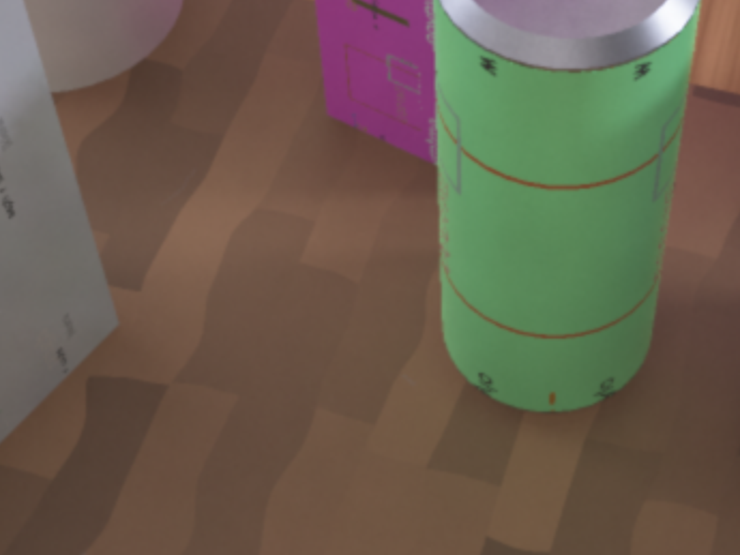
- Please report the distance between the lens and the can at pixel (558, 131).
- approximately 0.34 m
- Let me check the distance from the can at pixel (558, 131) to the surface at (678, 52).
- approximately 0.03 m
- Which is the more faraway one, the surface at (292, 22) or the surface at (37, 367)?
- the surface at (292, 22)
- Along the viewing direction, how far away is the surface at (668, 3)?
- approximately 0.33 m
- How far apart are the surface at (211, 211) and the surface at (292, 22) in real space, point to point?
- approximately 0.07 m
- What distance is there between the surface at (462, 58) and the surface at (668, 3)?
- approximately 0.04 m
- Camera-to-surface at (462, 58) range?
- approximately 0.34 m
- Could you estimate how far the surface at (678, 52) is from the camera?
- approximately 0.33 m
